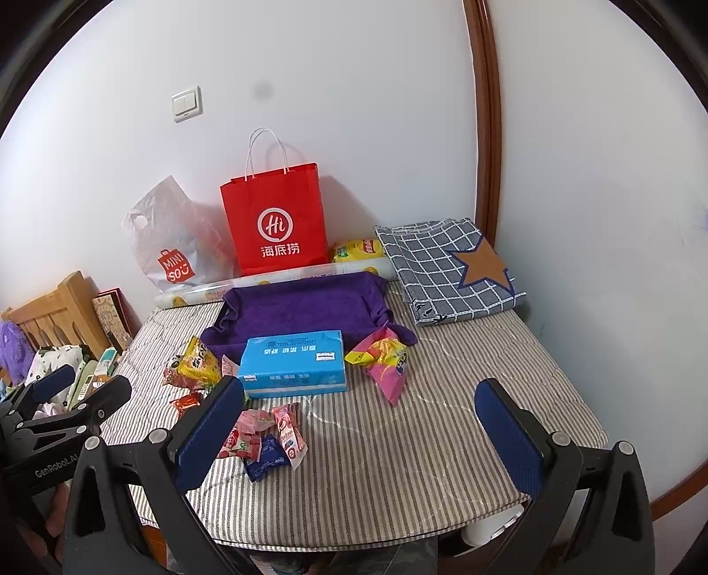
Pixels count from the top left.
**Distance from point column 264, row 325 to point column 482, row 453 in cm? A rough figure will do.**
Estimated: 45 centimetres.

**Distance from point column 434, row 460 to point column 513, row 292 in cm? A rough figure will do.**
Estimated: 39 centimetres.

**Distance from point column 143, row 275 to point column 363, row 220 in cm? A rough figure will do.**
Estimated: 76 centimetres.

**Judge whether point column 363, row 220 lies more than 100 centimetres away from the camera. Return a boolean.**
false

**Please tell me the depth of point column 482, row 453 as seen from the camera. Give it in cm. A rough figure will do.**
Around 29 centimetres.

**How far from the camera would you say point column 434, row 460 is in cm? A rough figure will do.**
29 centimetres.

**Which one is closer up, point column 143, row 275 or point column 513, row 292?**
Point column 513, row 292 is closer.

